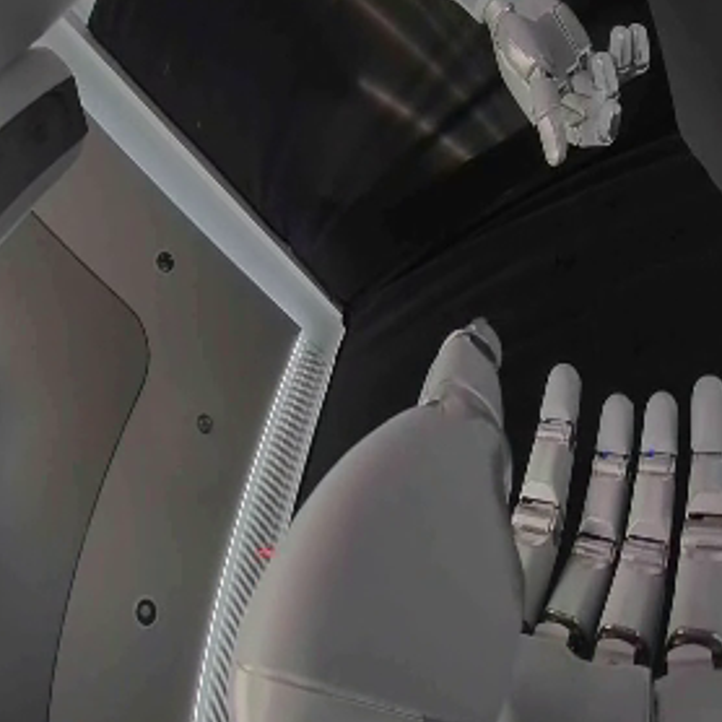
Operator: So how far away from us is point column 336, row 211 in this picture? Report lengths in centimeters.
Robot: 139.7 cm or so.
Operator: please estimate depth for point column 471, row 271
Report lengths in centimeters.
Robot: About 113.2 cm.
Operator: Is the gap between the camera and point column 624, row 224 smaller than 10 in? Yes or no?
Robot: no
